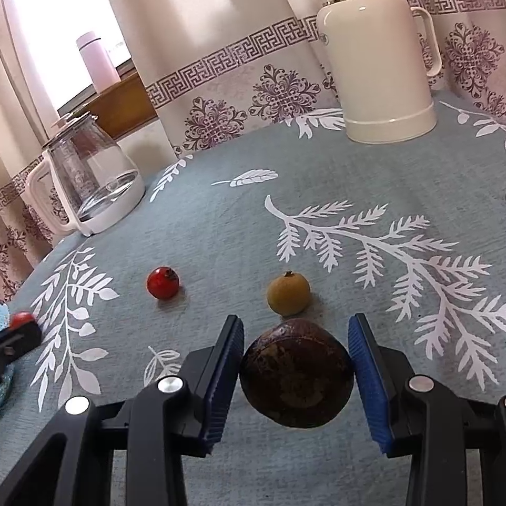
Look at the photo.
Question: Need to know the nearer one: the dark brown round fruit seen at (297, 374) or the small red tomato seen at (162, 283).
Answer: the dark brown round fruit

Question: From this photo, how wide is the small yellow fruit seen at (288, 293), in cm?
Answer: about 2.9 centimetres

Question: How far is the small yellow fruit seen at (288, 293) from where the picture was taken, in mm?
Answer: about 202 millimetres

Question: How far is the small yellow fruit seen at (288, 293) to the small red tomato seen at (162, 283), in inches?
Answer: about 4.9 inches

